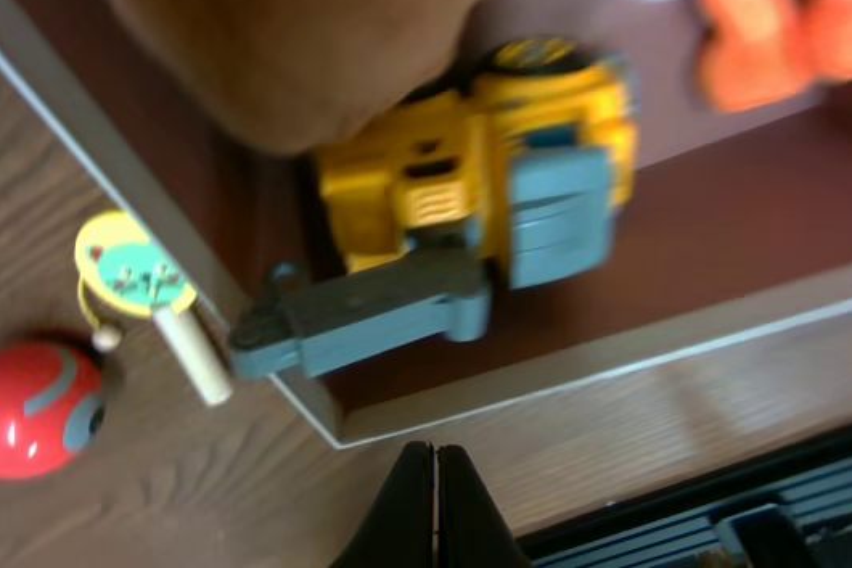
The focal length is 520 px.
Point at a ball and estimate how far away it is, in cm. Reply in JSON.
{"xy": [23, 414], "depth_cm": 21.1}
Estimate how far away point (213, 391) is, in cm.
25.0
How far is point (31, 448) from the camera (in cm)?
21.5
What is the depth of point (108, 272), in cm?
21.7
